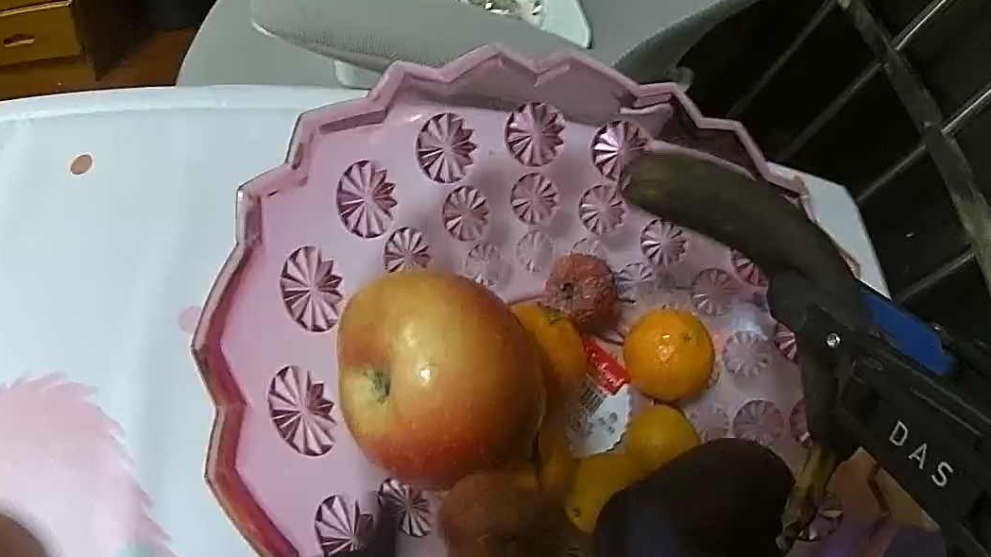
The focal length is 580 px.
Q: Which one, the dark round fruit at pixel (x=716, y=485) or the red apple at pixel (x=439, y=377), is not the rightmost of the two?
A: the red apple
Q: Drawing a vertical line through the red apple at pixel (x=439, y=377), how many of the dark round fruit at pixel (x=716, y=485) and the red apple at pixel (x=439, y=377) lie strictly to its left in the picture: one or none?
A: none
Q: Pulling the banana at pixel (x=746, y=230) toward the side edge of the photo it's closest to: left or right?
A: right
